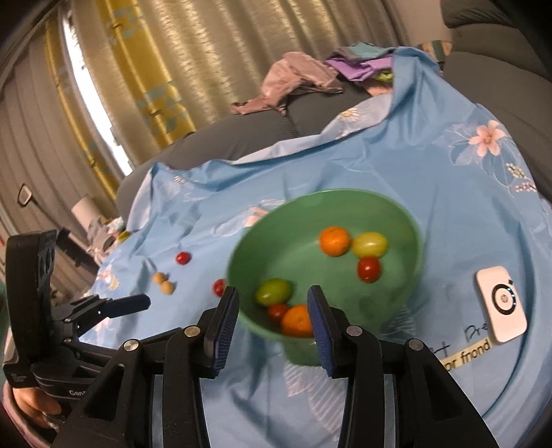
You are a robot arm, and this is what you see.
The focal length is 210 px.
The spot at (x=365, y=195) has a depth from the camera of 24.4 centimeters.
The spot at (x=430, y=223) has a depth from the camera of 25.7 centimeters.
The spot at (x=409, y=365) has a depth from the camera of 5.2 centimeters.
